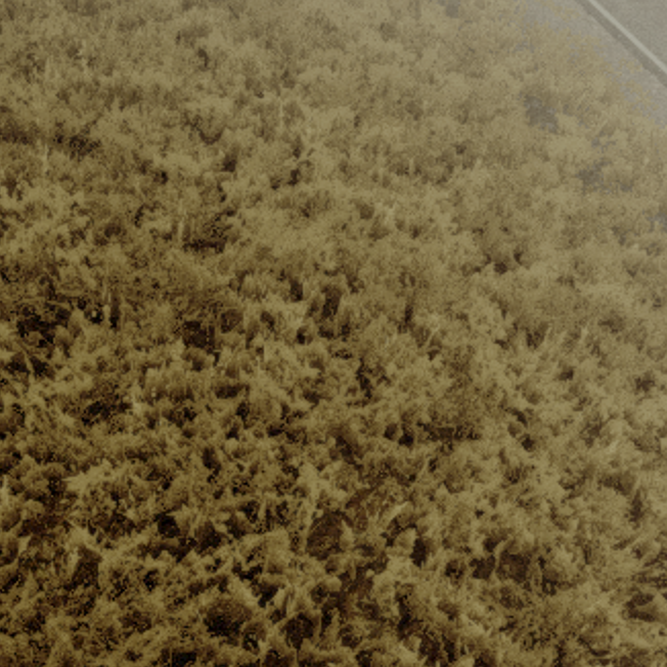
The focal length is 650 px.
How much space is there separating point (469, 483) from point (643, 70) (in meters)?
9.74

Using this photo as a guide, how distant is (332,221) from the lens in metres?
6.18

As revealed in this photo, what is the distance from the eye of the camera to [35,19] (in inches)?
302

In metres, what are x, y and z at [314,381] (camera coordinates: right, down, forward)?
(-0.12, 0.40, 5.71)

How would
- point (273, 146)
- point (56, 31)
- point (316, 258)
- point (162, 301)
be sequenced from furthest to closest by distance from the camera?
point (56, 31) > point (273, 146) > point (316, 258) > point (162, 301)

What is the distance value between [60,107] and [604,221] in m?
5.93

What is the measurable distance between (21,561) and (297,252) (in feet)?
10.4

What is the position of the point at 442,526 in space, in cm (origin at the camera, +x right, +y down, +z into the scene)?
(84, 142, 486)

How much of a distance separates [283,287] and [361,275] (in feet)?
2.48

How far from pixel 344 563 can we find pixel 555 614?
5.11 ft

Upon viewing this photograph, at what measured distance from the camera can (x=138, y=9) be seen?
334 inches

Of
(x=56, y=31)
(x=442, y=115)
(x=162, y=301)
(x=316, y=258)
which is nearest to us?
(x=162, y=301)

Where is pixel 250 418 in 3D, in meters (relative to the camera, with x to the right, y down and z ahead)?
(-0.60, 0.66, 5.40)

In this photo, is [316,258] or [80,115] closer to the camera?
[316,258]

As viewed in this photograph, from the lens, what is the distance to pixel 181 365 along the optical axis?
5226mm

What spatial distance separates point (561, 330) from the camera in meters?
6.53

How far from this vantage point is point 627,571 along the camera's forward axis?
4.58 meters

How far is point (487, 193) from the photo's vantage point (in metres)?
7.60

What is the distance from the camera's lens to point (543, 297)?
20.8 feet

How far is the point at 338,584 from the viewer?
15.1 feet

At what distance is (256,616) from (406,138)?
214 inches

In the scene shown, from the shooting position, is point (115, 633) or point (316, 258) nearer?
point (115, 633)

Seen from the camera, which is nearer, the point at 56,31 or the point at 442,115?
the point at 56,31
